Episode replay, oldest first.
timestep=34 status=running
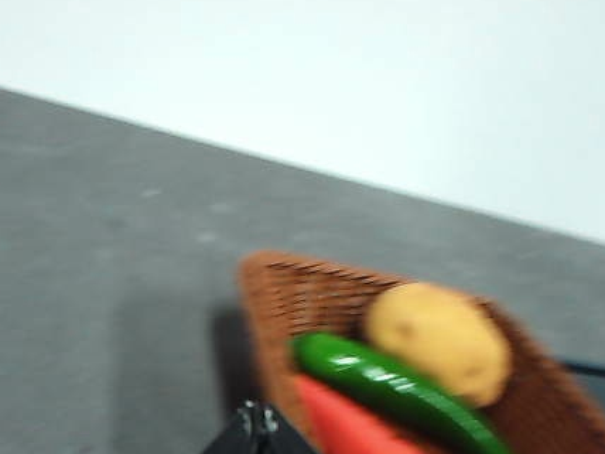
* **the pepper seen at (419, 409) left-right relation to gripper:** Right
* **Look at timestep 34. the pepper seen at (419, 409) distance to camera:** 35.6 cm
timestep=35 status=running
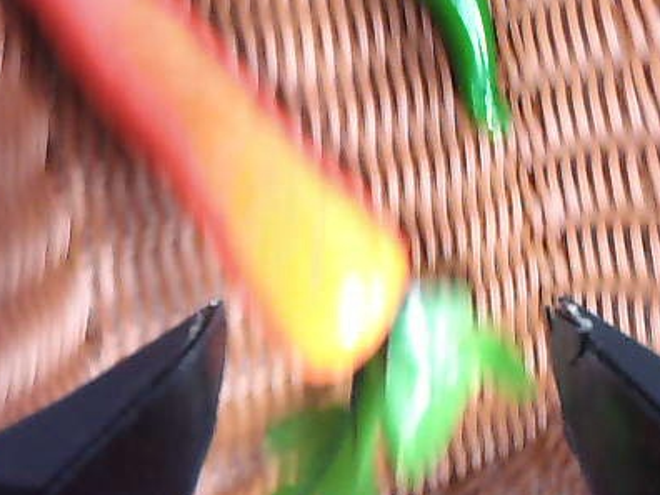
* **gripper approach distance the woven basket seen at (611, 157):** 8.8 cm
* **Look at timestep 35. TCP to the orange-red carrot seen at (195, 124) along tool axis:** 5.3 cm
